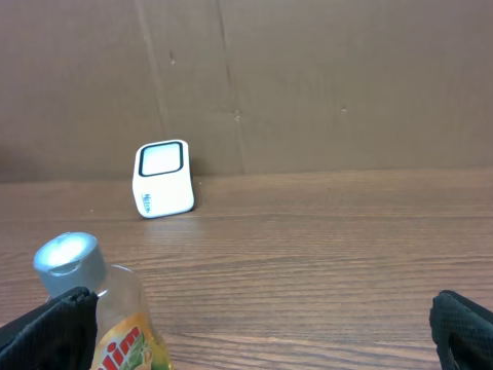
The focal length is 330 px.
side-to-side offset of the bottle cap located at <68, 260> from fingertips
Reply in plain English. Centering the tool tip on the bottle cap located at <68, 260> calls for a sideways translation of 11.2 cm to the left.
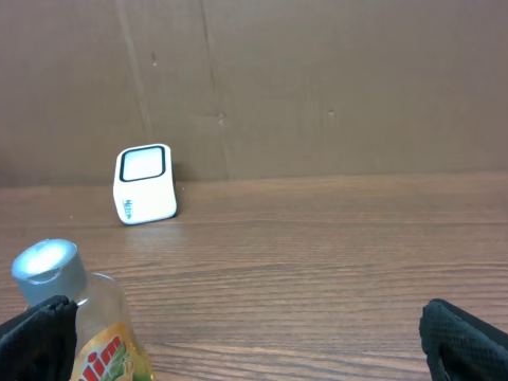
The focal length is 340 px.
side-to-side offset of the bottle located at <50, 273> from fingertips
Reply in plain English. Centering the tool tip on the bottle located at <50, 273> calls for a sideways translation of 10.5 cm to the left.
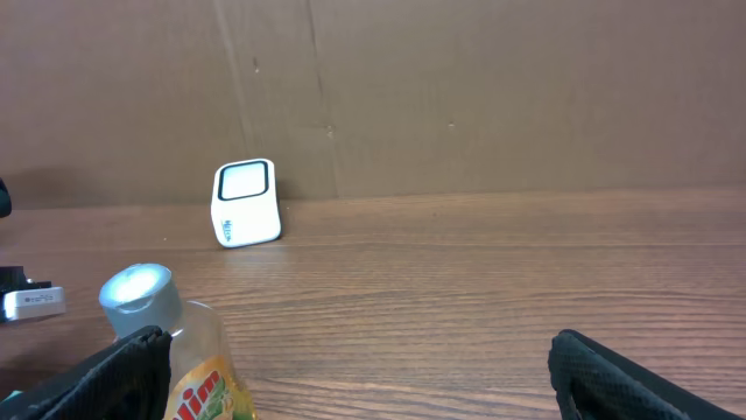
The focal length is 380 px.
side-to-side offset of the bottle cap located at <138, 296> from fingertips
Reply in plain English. Centering the tool tip on the bottle cap located at <138, 296> calls for a sideways translation of 11.2 cm to the left.
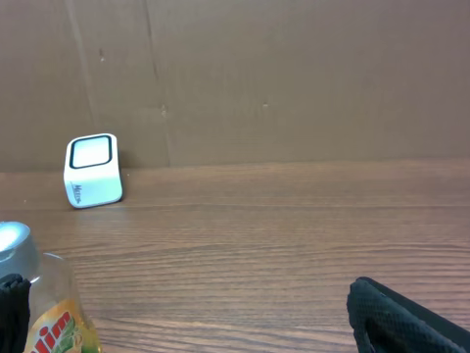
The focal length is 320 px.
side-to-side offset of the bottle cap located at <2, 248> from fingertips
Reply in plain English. Centering the tool tip on the bottle cap located at <2, 248> calls for a sideways translation of 11.2 cm to the left.
